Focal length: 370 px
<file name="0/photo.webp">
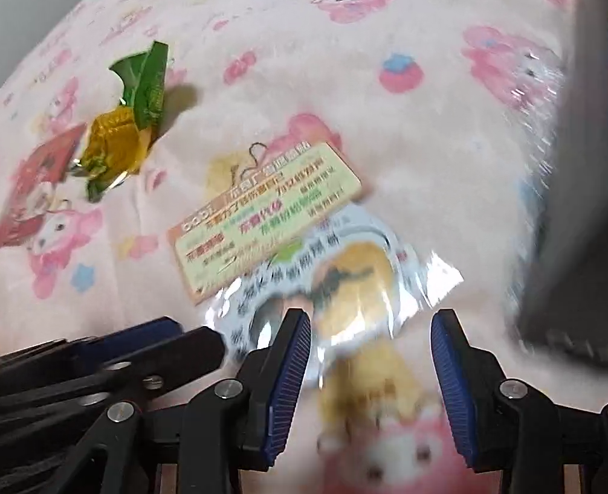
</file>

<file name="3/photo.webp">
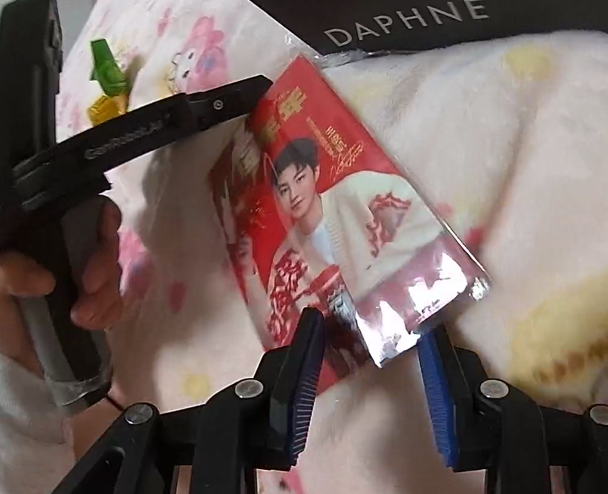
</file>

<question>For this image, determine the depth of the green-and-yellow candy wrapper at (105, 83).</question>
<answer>approximately 0.340 m</answer>
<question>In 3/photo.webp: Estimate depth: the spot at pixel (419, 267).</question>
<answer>approximately 0.118 m</answer>
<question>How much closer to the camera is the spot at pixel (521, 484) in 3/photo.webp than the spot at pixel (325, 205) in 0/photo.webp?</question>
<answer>0.141 m</answer>
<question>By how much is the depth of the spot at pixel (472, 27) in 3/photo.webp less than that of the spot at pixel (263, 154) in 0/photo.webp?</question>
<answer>0.108 m</answer>
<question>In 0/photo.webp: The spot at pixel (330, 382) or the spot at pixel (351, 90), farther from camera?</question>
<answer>the spot at pixel (351, 90)</answer>
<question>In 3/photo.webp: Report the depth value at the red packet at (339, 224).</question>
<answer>approximately 0.142 m</answer>
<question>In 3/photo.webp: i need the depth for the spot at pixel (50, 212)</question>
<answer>approximately 0.137 m</answer>
